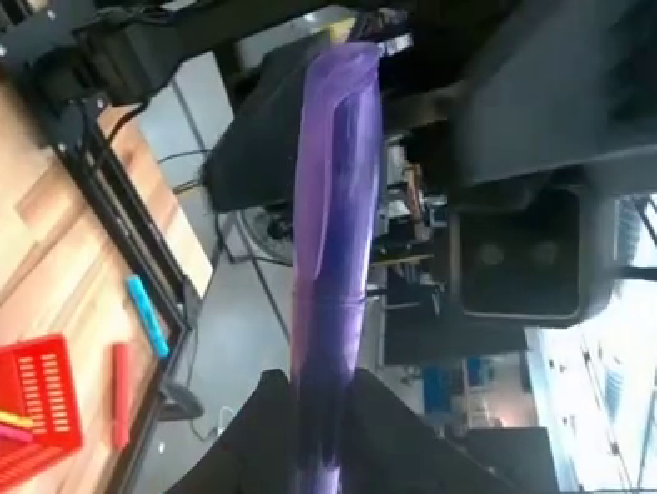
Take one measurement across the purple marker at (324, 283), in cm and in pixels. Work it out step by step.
Real size ~ 1.1 cm
Edges: (295, 281), (365, 288)
Size in pixels = sqrt((365 - 295)**2 + (288 - 281)**2) = 70 px
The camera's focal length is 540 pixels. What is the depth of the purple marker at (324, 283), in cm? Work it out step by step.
Depth = focal length * real size / size in pixels = 540 * 1.1 / 70 = 8.5 cm
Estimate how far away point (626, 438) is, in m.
4.347
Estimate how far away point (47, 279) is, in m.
0.579
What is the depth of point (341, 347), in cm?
9.0
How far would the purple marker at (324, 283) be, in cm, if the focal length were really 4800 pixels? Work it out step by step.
Depth = focal length * real size / size in pixels = 4800 * 1.1 / 70 = 75.4 cm
